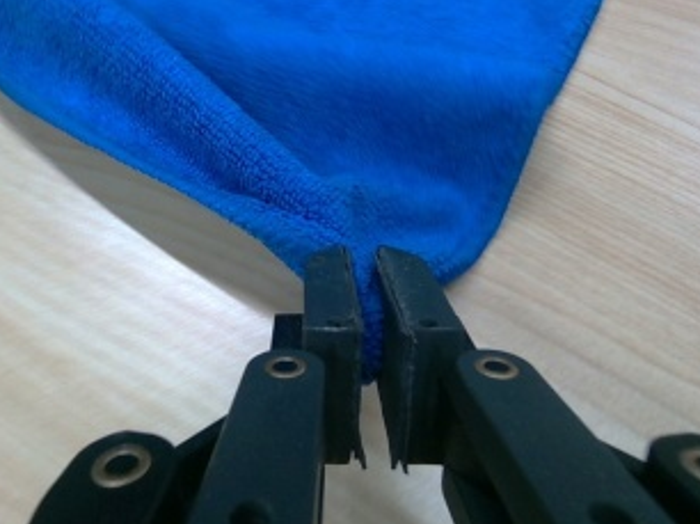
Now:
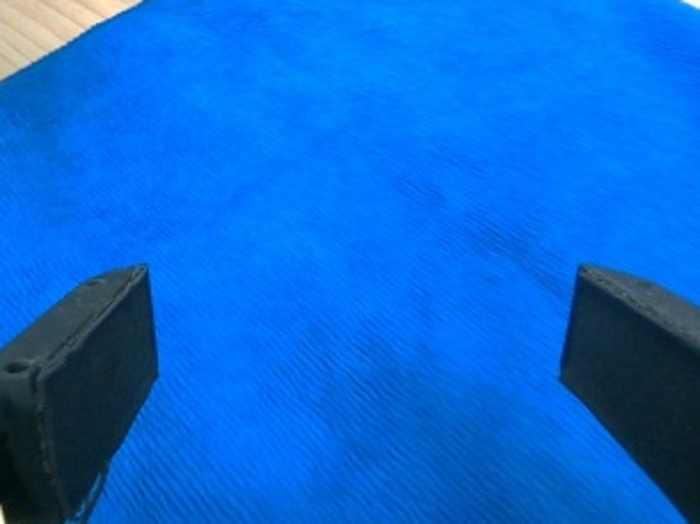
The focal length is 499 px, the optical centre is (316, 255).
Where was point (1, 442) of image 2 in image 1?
on the gripper
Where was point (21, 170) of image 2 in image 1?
out of view
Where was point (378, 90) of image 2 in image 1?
out of view
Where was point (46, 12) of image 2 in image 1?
out of view
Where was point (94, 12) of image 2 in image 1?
out of view
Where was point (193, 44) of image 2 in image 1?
out of view
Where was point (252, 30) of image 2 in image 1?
out of view
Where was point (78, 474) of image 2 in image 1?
on the gripper
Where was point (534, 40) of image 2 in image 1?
out of view
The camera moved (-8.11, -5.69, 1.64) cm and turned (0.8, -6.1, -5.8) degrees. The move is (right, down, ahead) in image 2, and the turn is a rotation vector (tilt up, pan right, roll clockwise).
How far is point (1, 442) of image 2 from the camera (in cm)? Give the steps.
Same point in image 1: it moves with the camera, so can't triangulate
Estimated depth ≈ 6.1 cm
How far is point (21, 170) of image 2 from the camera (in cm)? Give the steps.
Same point in image 1: out of view, so can't triangulate
Estimated depth ≈ 18.3 cm
